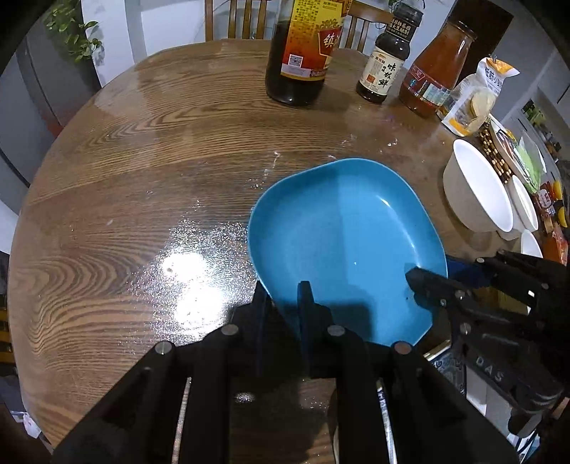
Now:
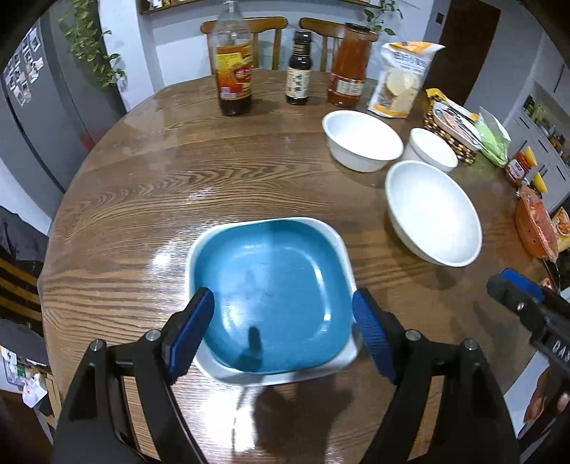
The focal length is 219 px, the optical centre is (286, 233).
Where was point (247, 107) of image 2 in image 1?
[311, 96]
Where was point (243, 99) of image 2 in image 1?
[317, 81]
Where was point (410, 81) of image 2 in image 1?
[490, 102]
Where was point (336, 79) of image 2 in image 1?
[425, 81]
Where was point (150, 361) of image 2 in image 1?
on the gripper
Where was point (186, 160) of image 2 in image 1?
[231, 197]
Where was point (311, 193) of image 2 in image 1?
hidden
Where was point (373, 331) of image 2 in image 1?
on the gripper
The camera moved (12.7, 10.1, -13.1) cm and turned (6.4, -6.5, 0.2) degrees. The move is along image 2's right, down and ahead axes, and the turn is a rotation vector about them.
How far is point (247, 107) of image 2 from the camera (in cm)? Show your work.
Same point in image 1: (311, 96)
Lens distortion: too large to triangulate
Estimated depth: about 34.9 cm
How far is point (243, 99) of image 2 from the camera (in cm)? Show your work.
Same point in image 1: (317, 81)
Lens distortion: too large to triangulate
Estimated depth: about 32.4 cm
